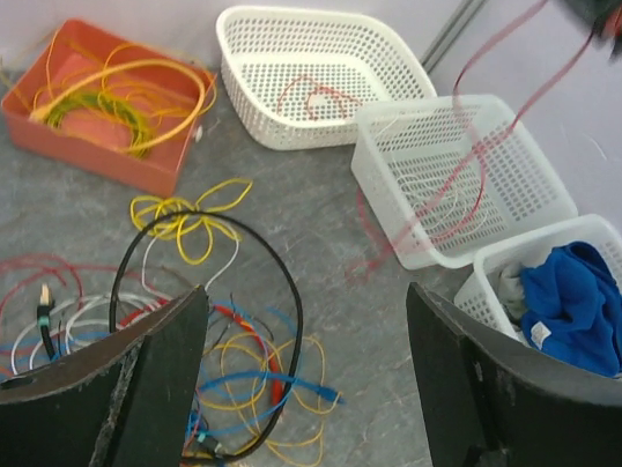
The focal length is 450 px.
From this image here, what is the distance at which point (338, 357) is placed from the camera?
55.5cm

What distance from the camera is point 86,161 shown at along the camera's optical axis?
532 mm

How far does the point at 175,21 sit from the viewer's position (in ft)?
2.165

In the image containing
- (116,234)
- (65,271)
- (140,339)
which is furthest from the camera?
(116,234)

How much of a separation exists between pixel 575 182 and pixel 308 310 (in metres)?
0.540

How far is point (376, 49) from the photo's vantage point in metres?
0.837

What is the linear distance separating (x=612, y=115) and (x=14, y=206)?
0.848 metres

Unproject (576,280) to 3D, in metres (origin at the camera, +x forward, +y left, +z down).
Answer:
(0.584, -0.346, 0.061)

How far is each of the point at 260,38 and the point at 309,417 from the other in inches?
22.80

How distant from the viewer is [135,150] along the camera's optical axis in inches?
21.79

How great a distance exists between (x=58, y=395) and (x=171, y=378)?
4.7 centimetres

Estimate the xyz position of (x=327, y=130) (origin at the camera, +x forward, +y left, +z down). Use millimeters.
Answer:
(646, -24, -147)

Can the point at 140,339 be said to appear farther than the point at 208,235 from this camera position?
No

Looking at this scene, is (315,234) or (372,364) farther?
(315,234)

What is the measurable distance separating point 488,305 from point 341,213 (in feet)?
0.786

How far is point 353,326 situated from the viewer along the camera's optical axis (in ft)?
1.920

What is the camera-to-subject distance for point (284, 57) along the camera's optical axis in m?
0.784

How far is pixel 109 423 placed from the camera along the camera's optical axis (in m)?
0.076

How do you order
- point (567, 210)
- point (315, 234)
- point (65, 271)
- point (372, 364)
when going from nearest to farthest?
point (65, 271) → point (372, 364) → point (315, 234) → point (567, 210)

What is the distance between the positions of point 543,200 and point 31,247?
0.751 meters

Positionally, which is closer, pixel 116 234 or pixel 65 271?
pixel 65 271

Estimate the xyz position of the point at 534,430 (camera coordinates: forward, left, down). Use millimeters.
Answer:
(64, -32, 29)

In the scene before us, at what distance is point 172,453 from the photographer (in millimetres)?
110
